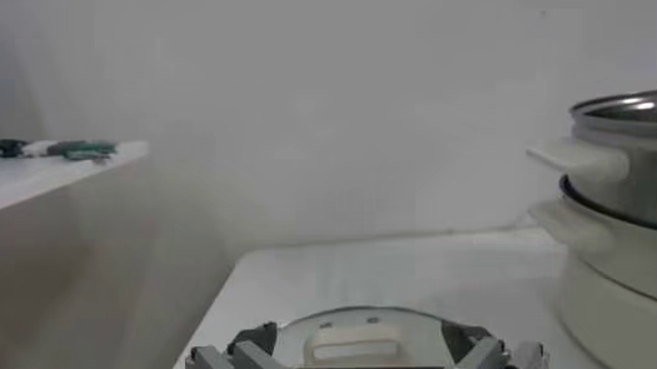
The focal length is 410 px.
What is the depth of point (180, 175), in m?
0.69
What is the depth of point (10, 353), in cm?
83.4
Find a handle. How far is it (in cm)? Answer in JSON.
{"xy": [592, 161], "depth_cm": 30.4}
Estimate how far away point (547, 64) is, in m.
0.60
